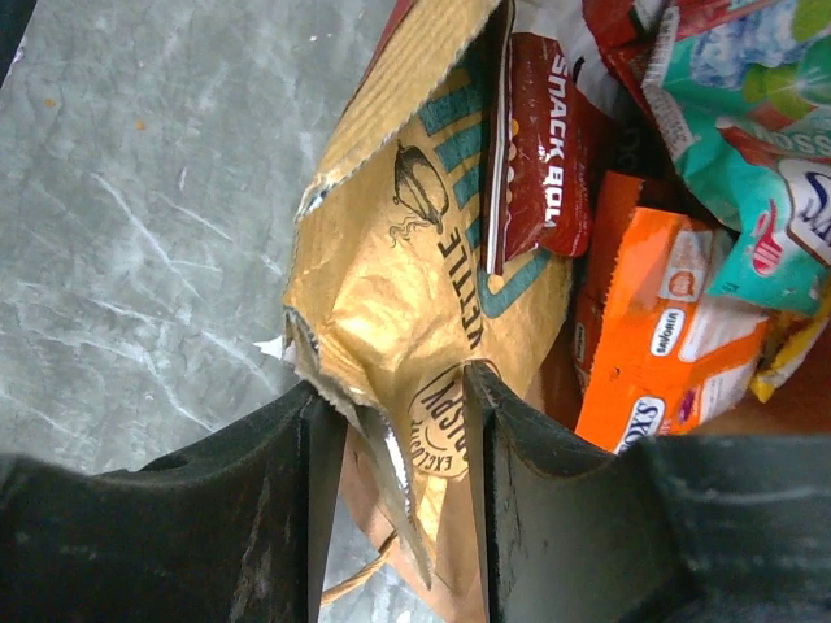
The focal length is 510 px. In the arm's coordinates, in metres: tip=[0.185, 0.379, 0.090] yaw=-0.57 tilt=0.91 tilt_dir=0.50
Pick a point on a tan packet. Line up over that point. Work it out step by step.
Tan packet: pixel (394, 230)
Going straight down, the gripper lands at: (414, 365)
Gap right in the picture ~ -0.010 m
Gap up in the picture ~ 0.039 m
Picture right, in the arm's axes = (cos(yaw), sin(yaw)) = (cos(-0.57), sin(-0.57)) = (0.842, -0.540)
Picture up, in the arm's axes = (-sin(yaw), cos(yaw)) = (0.540, 0.842)
Move = gap right * picture right + gap up * picture up = -0.010 * (0.842, -0.540) + 0.039 * (0.540, 0.842) = (0.013, 0.038) m
Goal = tip + move = (0.185, 0.379) + (0.013, 0.038) = (0.198, 0.417) m
Length of the move = sqrt(0.013**2 + 0.038**2) = 0.040 m
Lined up already (within 0.02 m)? 0.040 >= 0.02, so no
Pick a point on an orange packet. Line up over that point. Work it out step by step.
Orange packet: pixel (668, 351)
Going straight down, the gripper lands at: (414, 365)
Gap right in the picture ~ 0.128 m
Gap up in the picture ~ -0.008 m, ignoring height (the point only appears above the landing spot because of the viewpoint)
Picture right, in the arm's axes = (cos(yaw), sin(yaw)) = (cos(-0.57), sin(-0.57)) = (0.842, -0.540)
Picture up, in the arm's axes = (-sin(yaw), cos(yaw)) = (0.540, 0.842)
Move = gap right * picture right + gap up * picture up = 0.128 * (0.842, -0.540) + (-0.008) * (0.540, 0.842) = (0.103, -0.076) m
Goal = tip + move = (0.185, 0.379) + (0.103, -0.076) = (0.288, 0.303) m
Length of the move = sqrt(0.103**2 + (-0.076)**2) = 0.128 m
Lined up already (within 0.02 m)? 0.128 >= 0.02, so no
